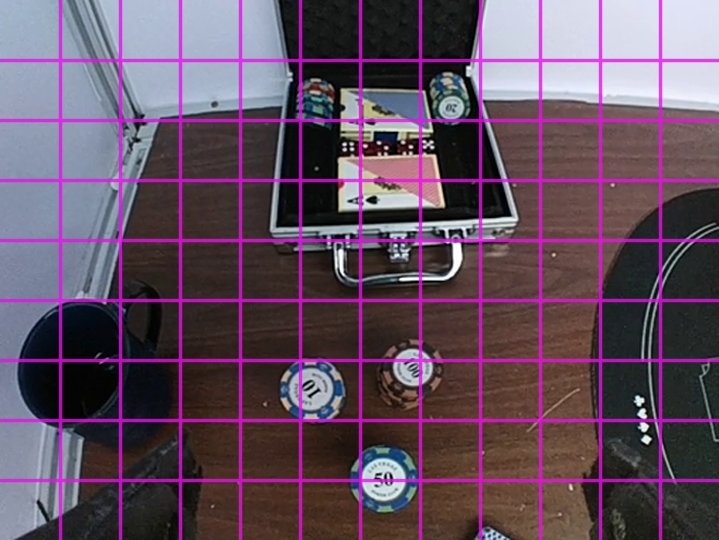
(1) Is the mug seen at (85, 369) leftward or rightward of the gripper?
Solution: Left.
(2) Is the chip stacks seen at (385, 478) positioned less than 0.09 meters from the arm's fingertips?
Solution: No.
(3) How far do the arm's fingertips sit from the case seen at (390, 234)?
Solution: Roughly 0.293 meters.
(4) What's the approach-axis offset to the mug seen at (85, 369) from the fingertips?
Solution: Roughly 0.168 meters.
